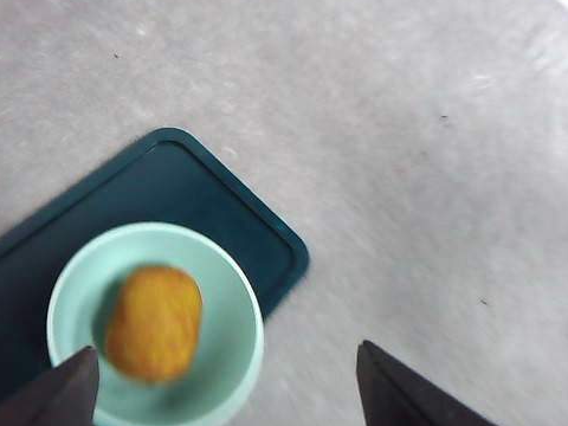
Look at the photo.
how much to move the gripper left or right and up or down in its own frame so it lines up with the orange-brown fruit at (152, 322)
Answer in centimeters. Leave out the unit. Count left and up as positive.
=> [4.6, -8.6]
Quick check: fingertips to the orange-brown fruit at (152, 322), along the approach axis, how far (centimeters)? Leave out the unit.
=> 16.5
